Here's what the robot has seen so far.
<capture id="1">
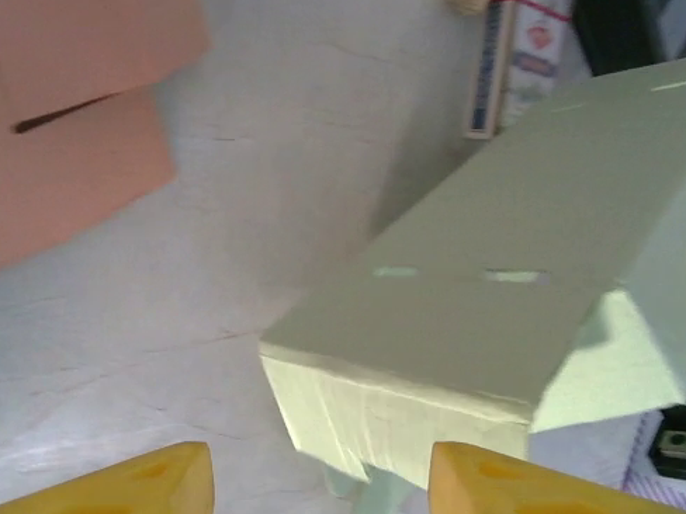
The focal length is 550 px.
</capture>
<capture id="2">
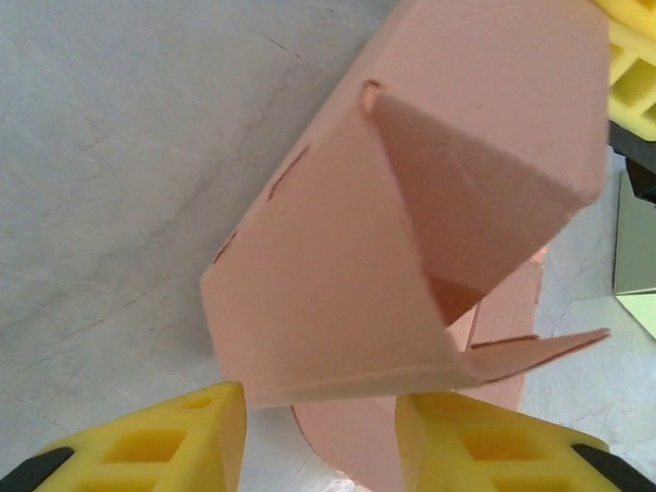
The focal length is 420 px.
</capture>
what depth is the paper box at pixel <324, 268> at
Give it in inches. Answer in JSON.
{"answer_in": 3}
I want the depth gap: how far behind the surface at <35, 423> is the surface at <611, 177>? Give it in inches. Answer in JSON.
{"answer_in": 11}
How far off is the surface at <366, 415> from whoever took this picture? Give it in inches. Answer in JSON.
{"answer_in": 7}
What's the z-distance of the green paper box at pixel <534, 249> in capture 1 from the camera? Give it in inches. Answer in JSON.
{"answer_in": 6}
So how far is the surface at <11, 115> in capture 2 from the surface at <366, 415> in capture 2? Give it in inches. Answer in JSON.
{"answer_in": 7}
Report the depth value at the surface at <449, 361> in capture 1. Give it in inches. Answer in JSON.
{"answer_in": 5}
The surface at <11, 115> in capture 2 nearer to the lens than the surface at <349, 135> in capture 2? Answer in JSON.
{"answer": false}
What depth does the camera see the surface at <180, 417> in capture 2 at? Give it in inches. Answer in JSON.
{"answer_in": 3}
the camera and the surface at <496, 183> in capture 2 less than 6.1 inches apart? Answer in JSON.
{"answer": true}
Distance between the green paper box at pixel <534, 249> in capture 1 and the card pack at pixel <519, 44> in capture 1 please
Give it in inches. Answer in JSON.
{"answer_in": 7}
